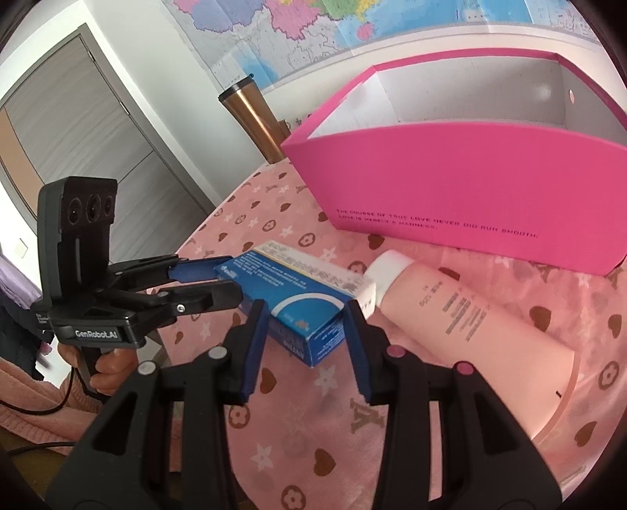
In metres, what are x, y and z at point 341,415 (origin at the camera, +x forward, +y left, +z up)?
(0.125, -0.024, -0.108)

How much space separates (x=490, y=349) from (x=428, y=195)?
105mm

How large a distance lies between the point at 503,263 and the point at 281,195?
0.312m

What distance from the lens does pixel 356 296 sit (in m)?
0.129

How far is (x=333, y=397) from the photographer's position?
0.448 feet

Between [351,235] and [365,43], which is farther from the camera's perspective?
[365,43]

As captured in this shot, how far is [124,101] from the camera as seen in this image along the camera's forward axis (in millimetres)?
883

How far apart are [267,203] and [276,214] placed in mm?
48

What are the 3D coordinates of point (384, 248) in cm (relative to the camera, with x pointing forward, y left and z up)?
(20.5, -7.1, -0.2)

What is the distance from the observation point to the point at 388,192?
0.546 ft

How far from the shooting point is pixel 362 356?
0.080 metres

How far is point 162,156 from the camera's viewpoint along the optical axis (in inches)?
45.21

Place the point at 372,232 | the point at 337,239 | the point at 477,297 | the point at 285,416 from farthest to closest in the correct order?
the point at 337,239
the point at 372,232
the point at 285,416
the point at 477,297

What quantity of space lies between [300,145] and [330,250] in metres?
0.106

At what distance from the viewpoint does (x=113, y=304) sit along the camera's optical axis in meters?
0.116

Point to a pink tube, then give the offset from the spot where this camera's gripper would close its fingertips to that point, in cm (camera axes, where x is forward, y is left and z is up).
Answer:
(470, 326), offset (-2.7, -8.9, -0.7)

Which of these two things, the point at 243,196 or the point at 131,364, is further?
the point at 243,196

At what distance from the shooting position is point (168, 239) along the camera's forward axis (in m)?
1.286
